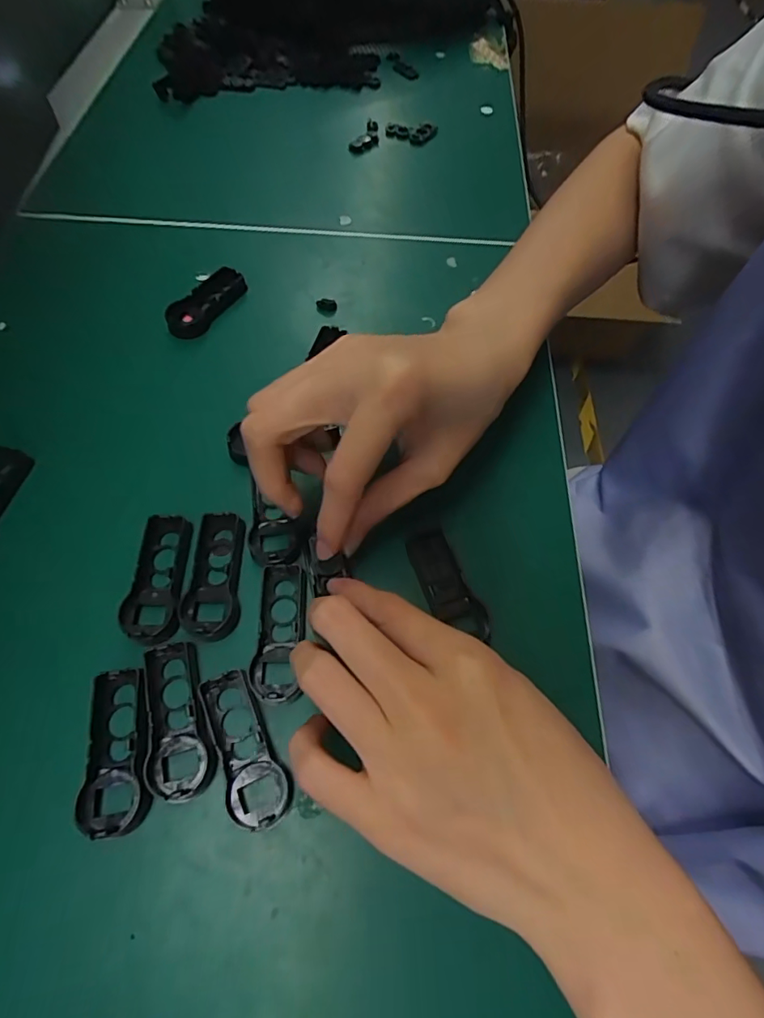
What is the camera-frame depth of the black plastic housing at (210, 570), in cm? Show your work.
Edge pixels: (216, 513), (208, 641)
True size across the view ≈ 5.6 cm
Size in pixels = √((216 - 208)² + (641 - 513)²) = 128 px
Focal length ≈ 500 px
Depth = focal length × true size / size in pixels = 500 × 5.6 / 128 = 21.9 cm
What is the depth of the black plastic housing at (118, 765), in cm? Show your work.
Edge pixels: (114, 671), (112, 838)
True size across the view ≈ 6.2 cm
Size in pixels = √((114 - 112)² + (838 - 671)²) = 167 px
Depth = focal length × true size / size in pixels = 500 × 6.2 / 167 = 18.6 cm
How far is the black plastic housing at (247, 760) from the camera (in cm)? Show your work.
Edge pixels: (232, 671), (267, 828)
True size across the view ≈ 6.0 cm
Size in pixels = √((267 - 232)² + (828 - 671)²) = 161 px
Depth = focal length × true size / size in pixels = 500 × 6.0 / 161 = 18.6 cm
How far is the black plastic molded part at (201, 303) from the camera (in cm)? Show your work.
Edge pixels: (169, 332), (244, 277)
True size across the view ≈ 5.5 cm
Size in pixels = √((244 - 169)² + (332 - 277)²) = 93 px
Depth = focal length × true size / size in pixels = 500 × 5.5 / 93 = 29.6 cm
